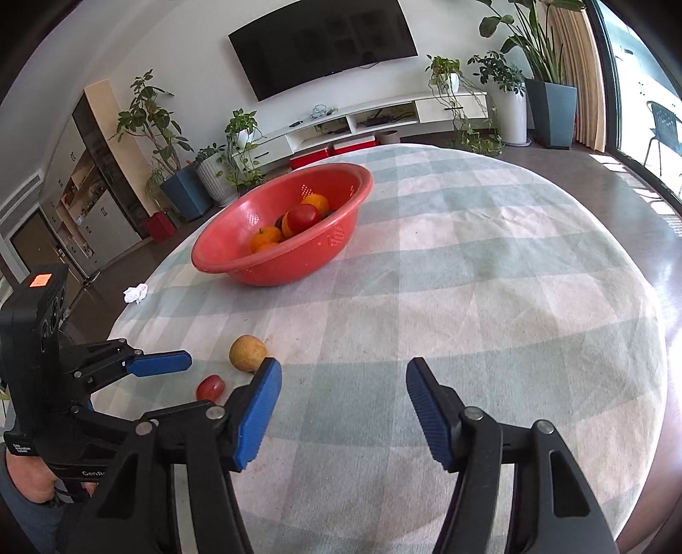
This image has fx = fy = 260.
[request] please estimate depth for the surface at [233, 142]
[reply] I'd estimate 177.4 centimeters.
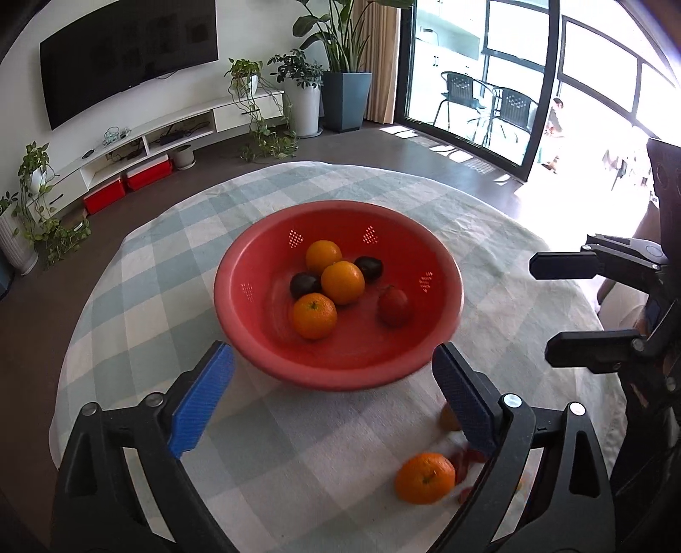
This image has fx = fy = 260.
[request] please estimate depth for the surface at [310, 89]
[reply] I'd estimate 171.3 centimeters.
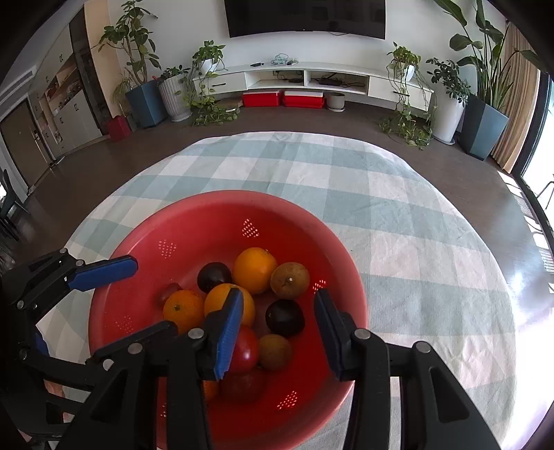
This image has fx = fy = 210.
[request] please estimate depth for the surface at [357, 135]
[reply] I'd estimate 124.4 centimeters.
